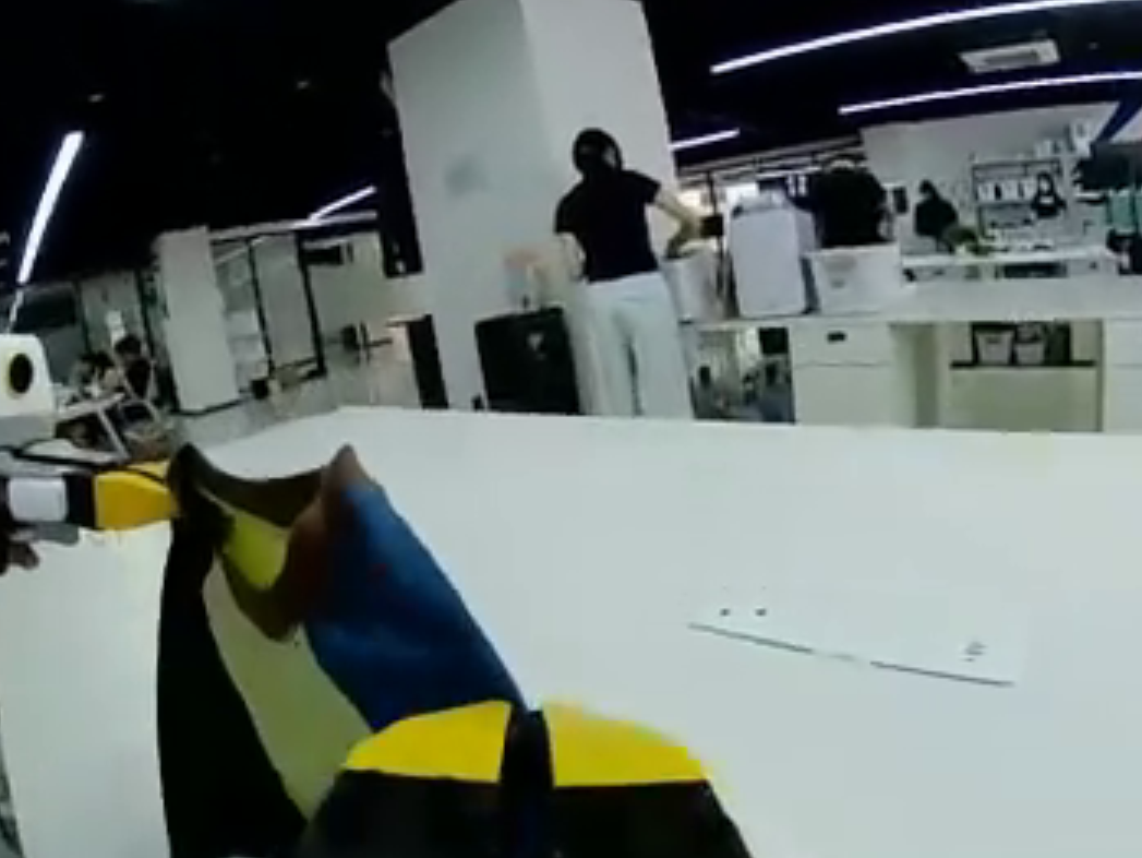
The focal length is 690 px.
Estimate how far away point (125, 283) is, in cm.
568.2
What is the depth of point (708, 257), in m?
2.690
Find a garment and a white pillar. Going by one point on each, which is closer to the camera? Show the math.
Garment: pixel (603, 211), depth ≈ 257.6 cm
White pillar: pixel (531, 63), depth ≈ 286.8 cm
Compare the depths: 257.6 < 286.8
Closer: garment
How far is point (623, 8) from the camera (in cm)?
327.3
